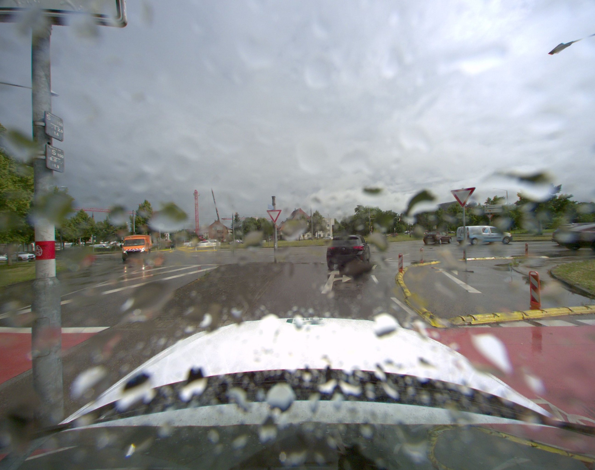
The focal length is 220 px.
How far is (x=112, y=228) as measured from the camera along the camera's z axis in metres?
66.8

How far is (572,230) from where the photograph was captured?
1330 centimetres

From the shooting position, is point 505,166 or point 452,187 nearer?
point 505,166

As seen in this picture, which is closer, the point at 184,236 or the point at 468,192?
the point at 468,192

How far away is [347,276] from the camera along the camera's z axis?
26.8 feet

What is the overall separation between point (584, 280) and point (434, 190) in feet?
16.1

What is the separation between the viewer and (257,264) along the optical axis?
11.9 meters

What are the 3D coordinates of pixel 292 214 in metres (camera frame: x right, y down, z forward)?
(-0.50, -1.03, 12.23)

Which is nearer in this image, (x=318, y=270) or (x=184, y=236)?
(x=318, y=270)

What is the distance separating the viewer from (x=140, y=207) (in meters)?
67.6

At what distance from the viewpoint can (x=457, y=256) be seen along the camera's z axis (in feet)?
30.7

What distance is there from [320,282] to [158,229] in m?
71.8

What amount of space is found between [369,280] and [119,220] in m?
84.7

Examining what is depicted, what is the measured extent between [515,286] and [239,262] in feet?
39.0

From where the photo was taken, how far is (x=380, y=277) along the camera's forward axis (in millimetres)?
7723

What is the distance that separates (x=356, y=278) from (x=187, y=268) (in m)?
9.92

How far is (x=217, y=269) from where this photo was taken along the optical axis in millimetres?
10773

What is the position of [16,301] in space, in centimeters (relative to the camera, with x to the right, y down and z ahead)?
(-220, 52, 172)

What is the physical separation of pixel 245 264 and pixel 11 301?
10.6 meters

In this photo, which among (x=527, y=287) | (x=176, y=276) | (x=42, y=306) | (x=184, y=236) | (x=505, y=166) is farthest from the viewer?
(x=184, y=236)

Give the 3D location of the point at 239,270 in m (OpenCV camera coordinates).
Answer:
(-2.69, 1.58, 9.70)

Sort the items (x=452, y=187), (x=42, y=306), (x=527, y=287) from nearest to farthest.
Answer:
(x=527, y=287) < (x=42, y=306) < (x=452, y=187)

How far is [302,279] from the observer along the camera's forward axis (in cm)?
790
